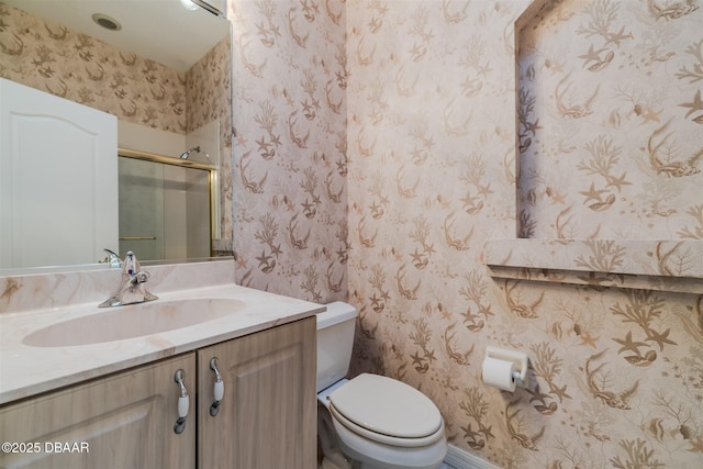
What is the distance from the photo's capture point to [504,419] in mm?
1171

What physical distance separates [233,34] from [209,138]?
46 centimetres

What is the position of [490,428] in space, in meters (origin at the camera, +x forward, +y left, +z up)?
(1.21, -0.58, -0.81)

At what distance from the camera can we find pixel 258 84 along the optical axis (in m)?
1.26

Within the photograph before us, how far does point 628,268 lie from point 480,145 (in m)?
0.65

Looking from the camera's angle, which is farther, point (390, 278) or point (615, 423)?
point (390, 278)

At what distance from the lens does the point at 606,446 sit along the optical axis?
0.98m

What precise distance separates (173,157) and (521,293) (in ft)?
4.65

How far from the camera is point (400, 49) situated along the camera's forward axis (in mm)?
1442

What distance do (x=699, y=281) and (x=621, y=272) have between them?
6.6 inches

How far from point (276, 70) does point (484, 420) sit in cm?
177

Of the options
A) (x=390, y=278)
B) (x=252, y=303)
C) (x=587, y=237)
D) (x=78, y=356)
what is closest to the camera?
(x=78, y=356)

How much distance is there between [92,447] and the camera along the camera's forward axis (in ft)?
1.55

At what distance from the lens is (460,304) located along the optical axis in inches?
50.1

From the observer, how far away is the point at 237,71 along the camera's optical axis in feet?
3.94

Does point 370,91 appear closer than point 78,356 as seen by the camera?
No

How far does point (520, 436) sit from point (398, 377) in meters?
0.55

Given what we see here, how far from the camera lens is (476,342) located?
1.23 meters

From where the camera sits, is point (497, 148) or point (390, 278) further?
point (390, 278)

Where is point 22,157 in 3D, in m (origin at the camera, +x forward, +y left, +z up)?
(0.78, 0.88, 0.21)

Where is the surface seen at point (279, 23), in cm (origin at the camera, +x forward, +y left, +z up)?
(133, 33, 97)

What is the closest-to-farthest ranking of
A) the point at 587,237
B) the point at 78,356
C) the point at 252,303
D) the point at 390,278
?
the point at 78,356 < the point at 252,303 < the point at 587,237 < the point at 390,278

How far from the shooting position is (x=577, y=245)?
983 millimetres
